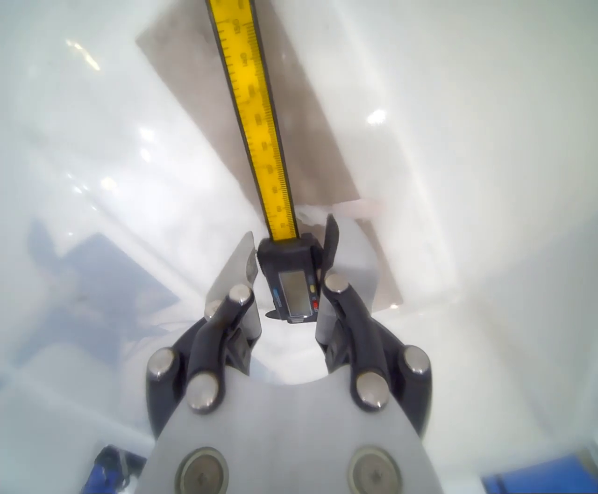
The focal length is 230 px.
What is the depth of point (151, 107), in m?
0.110
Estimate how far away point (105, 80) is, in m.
0.104
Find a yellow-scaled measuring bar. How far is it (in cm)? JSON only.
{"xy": [233, 18], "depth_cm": 7.2}
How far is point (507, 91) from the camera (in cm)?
9.8
